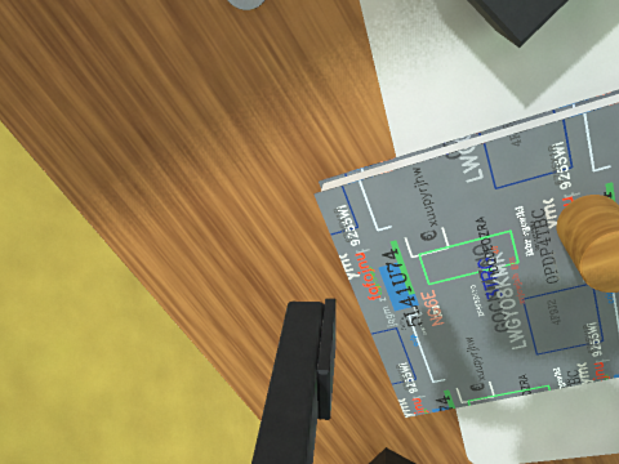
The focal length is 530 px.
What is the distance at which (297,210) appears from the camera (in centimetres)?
24.9

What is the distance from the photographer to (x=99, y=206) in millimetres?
264

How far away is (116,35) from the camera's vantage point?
22.4 cm

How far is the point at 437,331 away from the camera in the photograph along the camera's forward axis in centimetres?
25.0

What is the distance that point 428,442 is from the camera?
1.004ft

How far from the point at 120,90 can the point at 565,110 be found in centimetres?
18.8

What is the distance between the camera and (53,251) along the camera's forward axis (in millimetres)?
653

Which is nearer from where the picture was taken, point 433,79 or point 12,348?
point 433,79

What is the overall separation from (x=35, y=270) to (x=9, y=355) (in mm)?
107

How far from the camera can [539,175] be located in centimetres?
20.7

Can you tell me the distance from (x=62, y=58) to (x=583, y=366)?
10.84 inches

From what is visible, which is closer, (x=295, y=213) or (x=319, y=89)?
(x=319, y=89)

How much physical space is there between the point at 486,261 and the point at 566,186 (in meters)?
0.046

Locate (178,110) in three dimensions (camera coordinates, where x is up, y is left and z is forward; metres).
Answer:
(0.053, 0.057, 0.235)

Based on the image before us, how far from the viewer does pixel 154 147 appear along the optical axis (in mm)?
245

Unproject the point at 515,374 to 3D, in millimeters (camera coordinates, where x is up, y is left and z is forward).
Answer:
(-71, -102, 255)
